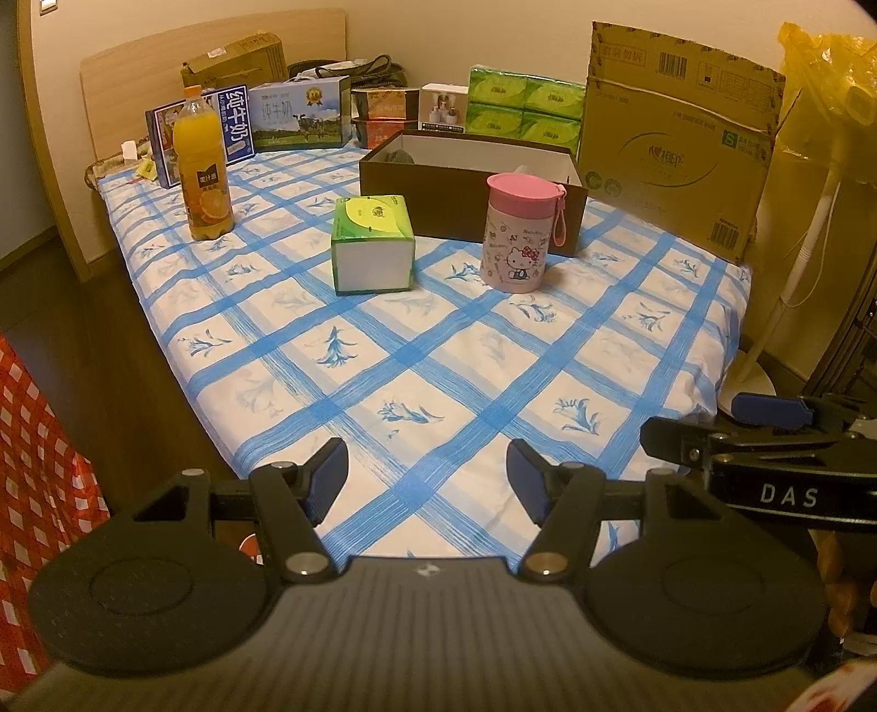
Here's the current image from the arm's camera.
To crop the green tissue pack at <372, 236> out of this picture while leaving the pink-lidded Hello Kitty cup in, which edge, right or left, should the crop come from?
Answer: Left.
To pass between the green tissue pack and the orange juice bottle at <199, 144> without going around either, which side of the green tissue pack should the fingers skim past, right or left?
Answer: Left.
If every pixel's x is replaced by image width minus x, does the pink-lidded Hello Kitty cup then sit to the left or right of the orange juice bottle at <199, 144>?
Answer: Left.
